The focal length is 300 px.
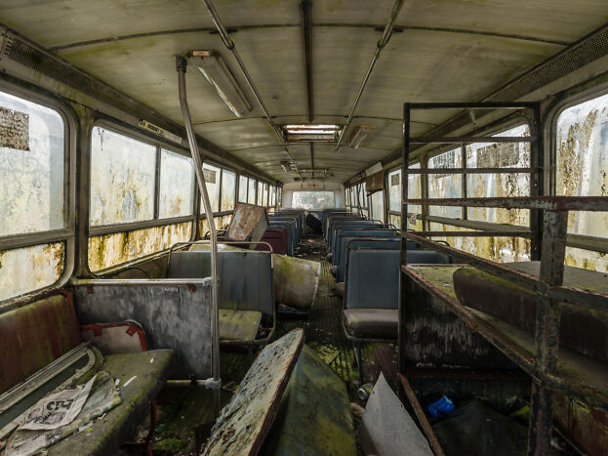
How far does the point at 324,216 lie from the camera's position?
11647 millimetres

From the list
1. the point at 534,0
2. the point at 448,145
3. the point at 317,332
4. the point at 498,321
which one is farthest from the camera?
the point at 448,145

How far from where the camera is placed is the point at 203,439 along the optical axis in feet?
6.70

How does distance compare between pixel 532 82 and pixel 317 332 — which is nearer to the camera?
pixel 532 82

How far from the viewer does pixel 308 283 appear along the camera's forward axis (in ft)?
13.1

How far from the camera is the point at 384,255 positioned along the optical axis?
329 centimetres

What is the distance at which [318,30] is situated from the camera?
6.64 feet

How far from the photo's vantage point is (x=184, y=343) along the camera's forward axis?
256 cm

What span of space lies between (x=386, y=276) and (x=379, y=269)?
0.37ft

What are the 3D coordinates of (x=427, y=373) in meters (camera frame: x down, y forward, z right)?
(1.14, 2.31, 0.97)

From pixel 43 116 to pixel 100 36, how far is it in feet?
2.85

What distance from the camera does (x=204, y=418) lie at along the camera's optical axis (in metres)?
2.33

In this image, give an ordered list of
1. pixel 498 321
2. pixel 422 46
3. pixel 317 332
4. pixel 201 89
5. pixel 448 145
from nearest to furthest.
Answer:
pixel 498 321, pixel 422 46, pixel 201 89, pixel 317 332, pixel 448 145

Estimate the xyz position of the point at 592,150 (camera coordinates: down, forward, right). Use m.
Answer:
(-0.56, 2.11, 2.09)

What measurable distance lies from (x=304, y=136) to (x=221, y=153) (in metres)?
1.92

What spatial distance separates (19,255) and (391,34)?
10.3 ft

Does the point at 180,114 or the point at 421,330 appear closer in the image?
the point at 421,330

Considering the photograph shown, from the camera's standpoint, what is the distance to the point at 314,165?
30.3ft

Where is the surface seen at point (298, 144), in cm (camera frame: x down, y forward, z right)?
(-165, 588, -11)

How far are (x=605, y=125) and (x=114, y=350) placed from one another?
13.6 ft

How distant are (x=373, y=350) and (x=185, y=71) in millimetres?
3226

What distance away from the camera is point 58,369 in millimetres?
2179
